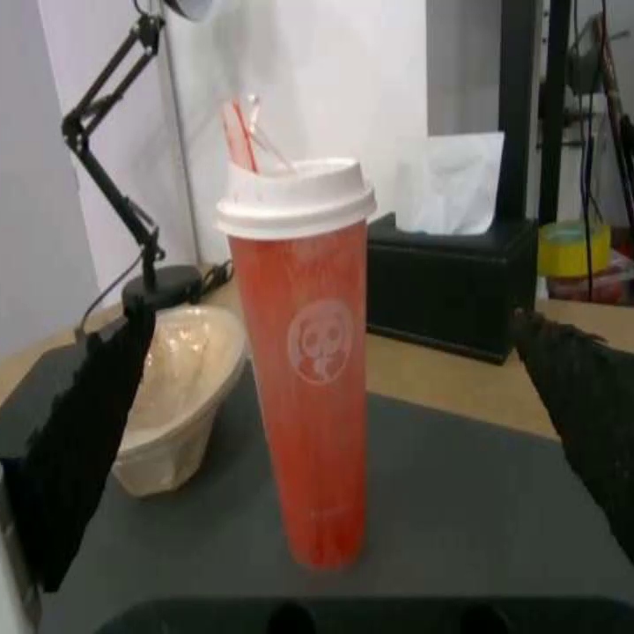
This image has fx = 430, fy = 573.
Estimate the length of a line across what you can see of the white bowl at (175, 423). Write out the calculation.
Real size: about 17.5 cm
Edge pixels: (155, 492), (210, 306)
Size in pixels = sqrt((210 - 155)^2 + (492 - 306)^2) = 194 px
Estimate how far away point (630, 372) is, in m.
0.088
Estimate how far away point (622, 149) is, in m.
2.015
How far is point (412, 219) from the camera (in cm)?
54.2
